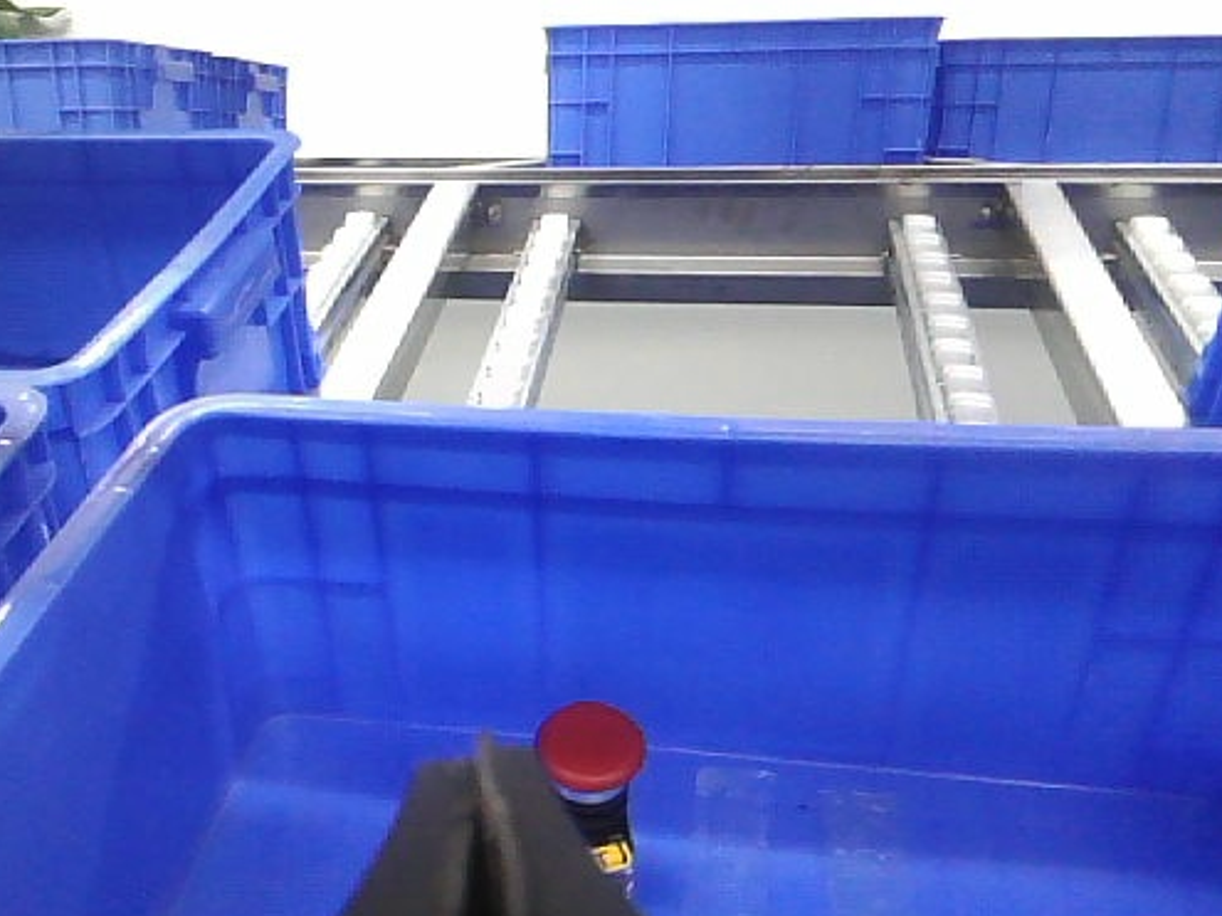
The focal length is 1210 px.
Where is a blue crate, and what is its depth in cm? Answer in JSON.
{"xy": [766, 92], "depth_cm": 131.0}
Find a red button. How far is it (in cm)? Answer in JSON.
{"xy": [591, 741], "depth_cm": 41.9}
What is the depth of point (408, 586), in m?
0.486
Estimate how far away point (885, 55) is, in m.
1.272
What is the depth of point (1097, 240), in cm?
96.9
